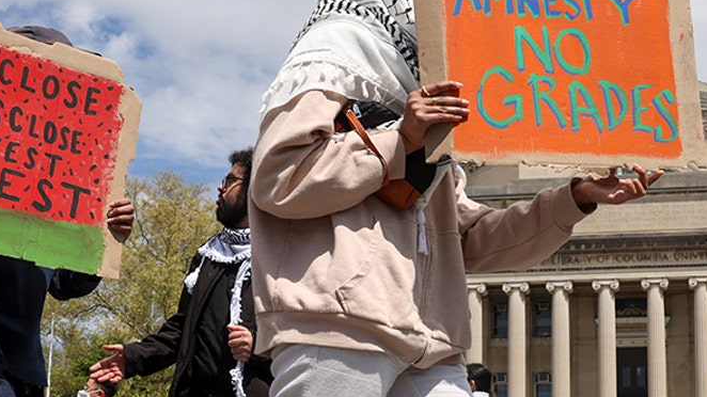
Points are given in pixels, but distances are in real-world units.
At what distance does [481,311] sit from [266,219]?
210ft

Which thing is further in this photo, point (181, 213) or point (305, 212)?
point (181, 213)

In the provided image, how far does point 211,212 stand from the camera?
4663cm

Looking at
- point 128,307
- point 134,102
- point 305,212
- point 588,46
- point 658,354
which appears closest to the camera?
point 305,212

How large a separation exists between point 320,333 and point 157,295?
4131 cm

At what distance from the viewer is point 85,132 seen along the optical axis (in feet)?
13.6

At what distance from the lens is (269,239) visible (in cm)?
313

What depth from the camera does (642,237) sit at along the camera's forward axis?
62775 mm

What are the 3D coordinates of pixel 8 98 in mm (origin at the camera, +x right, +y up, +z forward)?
(-1120, 320, 4011)

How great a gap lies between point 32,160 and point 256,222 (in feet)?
3.86

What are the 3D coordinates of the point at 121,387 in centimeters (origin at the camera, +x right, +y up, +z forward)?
(-834, -686, 4317)

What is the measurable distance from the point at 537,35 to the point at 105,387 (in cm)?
371

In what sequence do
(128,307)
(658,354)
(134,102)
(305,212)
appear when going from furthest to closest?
(658,354) → (128,307) → (134,102) → (305,212)

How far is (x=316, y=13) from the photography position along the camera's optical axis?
3341 millimetres

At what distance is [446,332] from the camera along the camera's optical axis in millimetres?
3094

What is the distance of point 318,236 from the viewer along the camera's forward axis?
3067 millimetres

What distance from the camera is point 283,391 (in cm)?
300

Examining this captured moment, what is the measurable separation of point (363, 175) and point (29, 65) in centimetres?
161

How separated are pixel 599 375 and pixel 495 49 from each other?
62316 mm

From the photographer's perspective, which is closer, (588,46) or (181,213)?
(588,46)

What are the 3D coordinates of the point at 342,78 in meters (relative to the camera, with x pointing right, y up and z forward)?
(-0.03, 0.31, 3.12)

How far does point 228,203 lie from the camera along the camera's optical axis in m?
5.54

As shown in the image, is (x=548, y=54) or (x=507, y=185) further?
(x=507, y=185)
